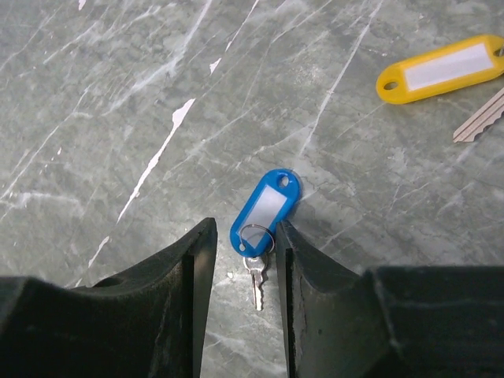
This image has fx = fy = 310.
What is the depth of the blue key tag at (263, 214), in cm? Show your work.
True size ≈ 4.8 cm
Edges: (240, 253), (291, 171)
Apparent size = √((291 - 240)² + (253 - 171)²) = 97 px
Distance from the camera = focal length × true size / apparent size = 310 × 4.8 / 97 = 15.3 cm
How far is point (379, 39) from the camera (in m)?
0.14
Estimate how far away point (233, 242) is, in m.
0.16
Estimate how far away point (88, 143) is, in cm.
24.2
